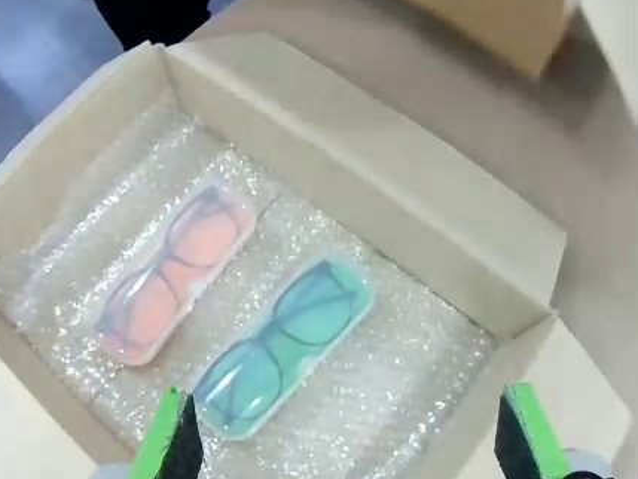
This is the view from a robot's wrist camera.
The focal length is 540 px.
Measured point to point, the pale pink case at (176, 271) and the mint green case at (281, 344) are 116 mm apart.
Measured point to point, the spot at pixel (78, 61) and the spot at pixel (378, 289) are 1631 mm apart.
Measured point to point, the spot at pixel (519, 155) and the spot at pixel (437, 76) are 111 mm apart.
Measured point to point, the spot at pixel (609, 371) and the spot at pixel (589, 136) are 229 mm apart.
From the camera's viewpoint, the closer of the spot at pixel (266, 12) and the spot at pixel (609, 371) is the spot at pixel (609, 371).
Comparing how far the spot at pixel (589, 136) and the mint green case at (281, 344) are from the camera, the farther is the spot at pixel (589, 136).
